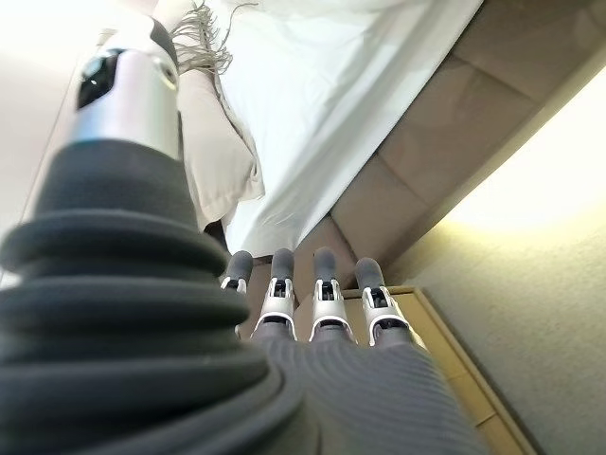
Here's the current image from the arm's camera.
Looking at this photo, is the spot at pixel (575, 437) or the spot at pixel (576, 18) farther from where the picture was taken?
Of the pair the spot at pixel (575, 437) and the spot at pixel (576, 18), the one farther out is the spot at pixel (575, 437).
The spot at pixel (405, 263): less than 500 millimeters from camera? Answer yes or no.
No
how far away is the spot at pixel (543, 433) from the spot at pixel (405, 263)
The distance from the spot at pixel (405, 263) to the spot at pixel (543, 433) is 364 millimeters.
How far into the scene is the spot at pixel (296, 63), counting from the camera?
The spot at pixel (296, 63) appears at a camera distance of 629 millimeters.
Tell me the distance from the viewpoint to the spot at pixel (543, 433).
The scene depth at the spot at pixel (543, 433) is 534 millimeters.
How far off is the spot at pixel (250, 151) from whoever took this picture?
The spot at pixel (250, 151) has a depth from the camera of 764 millimeters.
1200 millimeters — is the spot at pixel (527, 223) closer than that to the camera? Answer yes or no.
Yes
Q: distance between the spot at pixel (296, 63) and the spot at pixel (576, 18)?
The distance from the spot at pixel (296, 63) to the spot at pixel (576, 18) is 427 millimeters.
